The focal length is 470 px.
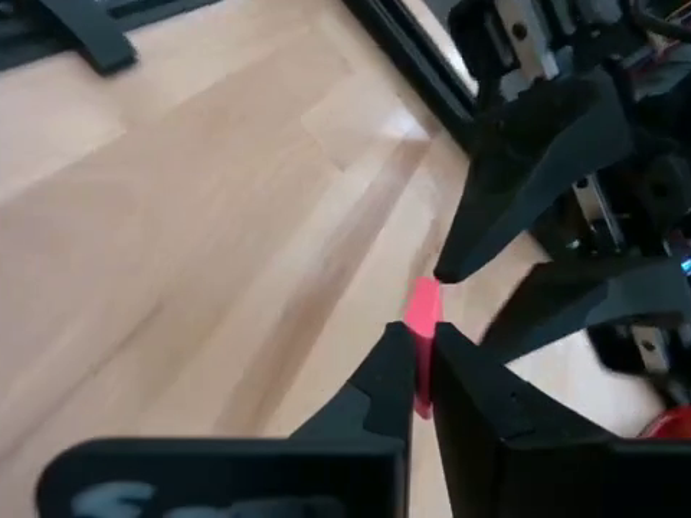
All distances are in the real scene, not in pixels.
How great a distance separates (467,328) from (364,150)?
0.512 feet

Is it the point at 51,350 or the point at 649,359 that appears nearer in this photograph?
the point at 51,350

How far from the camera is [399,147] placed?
392mm

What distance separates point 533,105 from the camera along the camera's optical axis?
0.160 meters

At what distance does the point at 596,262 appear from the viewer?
176 mm

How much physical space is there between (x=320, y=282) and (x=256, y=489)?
234 mm

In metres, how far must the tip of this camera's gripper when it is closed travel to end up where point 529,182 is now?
0.070

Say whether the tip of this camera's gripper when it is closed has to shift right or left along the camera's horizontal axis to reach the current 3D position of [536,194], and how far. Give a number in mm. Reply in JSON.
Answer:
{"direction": "right", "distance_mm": 44}

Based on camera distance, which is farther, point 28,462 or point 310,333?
point 310,333

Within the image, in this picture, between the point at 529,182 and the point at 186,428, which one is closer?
the point at 529,182

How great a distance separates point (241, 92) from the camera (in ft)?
0.960

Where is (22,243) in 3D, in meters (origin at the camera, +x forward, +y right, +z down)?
(0.180, -0.120, -0.006)

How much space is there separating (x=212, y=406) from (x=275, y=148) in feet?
0.525

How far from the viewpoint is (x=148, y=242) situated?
213mm

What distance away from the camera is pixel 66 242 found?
0.625 ft

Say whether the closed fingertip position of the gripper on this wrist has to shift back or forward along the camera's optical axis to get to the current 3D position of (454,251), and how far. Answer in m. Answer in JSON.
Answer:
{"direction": "forward", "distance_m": 0.038}

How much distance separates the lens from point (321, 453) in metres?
0.035

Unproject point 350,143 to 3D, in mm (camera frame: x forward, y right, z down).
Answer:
(348, 4, -86)

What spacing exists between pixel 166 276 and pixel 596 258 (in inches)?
7.16

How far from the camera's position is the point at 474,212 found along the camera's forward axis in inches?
6.10

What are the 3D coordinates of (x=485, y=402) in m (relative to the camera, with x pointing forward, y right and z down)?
(0.067, 0.021, 0.021)

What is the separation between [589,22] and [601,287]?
0.090 metres

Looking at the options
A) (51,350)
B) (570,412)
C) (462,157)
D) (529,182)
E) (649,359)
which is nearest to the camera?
(570,412)

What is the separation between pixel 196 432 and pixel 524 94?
0.181 meters

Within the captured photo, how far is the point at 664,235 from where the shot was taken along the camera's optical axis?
168 mm

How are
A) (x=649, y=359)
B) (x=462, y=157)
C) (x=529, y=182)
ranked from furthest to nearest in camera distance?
(x=462, y=157)
(x=649, y=359)
(x=529, y=182)

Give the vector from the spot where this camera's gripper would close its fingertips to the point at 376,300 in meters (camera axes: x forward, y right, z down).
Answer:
(0.187, 0.003, 0.007)
